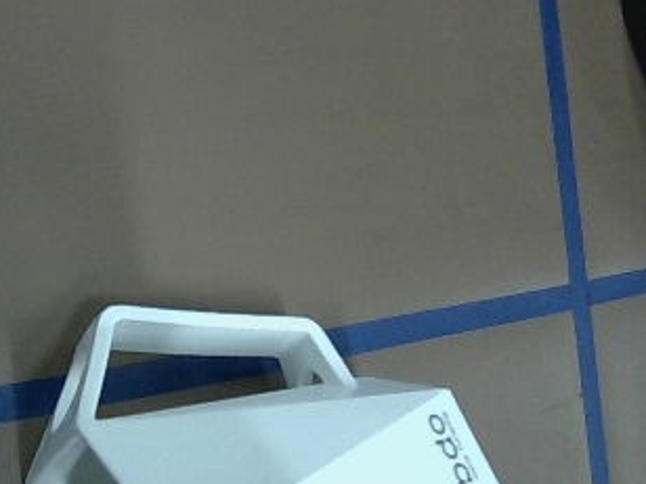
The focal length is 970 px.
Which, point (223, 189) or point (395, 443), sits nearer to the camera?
point (395, 443)

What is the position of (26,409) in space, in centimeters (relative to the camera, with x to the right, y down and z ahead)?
(-7.8, 4.4, 24.7)

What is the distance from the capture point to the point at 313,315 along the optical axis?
0.305 m

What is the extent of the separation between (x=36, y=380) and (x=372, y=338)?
11.4 cm

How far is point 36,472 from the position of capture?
235 millimetres

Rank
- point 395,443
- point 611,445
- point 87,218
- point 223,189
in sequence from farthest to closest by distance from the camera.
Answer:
point 611,445 → point 223,189 → point 87,218 → point 395,443

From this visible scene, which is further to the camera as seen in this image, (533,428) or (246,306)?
(533,428)

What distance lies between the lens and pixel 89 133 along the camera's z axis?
265 mm

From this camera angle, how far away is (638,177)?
0.403 meters

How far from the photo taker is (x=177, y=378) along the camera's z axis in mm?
274

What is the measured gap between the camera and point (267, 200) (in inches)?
11.73

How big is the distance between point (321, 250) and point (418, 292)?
4.2 centimetres

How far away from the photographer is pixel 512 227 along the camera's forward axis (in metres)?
0.360

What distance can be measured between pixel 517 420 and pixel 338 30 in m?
0.152

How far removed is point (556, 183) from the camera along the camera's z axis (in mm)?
375

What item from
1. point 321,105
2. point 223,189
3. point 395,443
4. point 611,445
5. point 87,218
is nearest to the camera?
point 395,443

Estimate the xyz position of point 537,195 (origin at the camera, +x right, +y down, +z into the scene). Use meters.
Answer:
(0.078, -0.016, 0.368)

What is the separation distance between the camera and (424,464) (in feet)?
0.801

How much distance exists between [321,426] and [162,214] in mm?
82

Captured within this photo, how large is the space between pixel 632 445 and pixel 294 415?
208mm

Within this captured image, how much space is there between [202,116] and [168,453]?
4.48 inches

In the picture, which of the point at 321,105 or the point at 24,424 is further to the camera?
the point at 321,105

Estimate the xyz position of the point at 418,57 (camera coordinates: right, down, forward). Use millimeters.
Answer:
(32, -62, 338)
